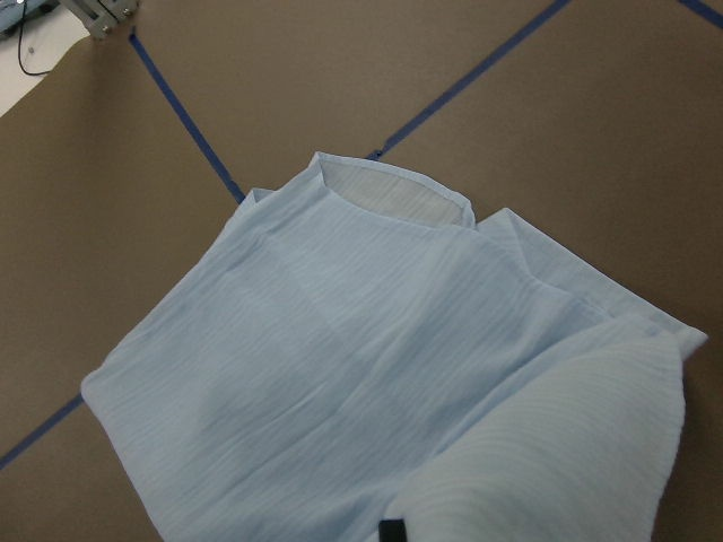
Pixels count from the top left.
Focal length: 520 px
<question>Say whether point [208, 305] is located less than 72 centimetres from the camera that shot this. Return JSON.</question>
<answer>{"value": true}</answer>
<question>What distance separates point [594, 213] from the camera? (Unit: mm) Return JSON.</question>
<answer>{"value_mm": 391}</answer>
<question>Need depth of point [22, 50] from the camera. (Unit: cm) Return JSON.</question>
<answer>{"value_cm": 86.7}</answer>
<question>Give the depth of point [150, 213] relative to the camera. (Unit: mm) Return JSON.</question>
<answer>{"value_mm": 533}</answer>
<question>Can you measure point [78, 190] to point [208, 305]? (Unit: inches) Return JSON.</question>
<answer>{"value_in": 9.4}</answer>
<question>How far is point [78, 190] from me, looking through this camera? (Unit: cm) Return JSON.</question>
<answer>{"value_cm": 57.7}</answer>
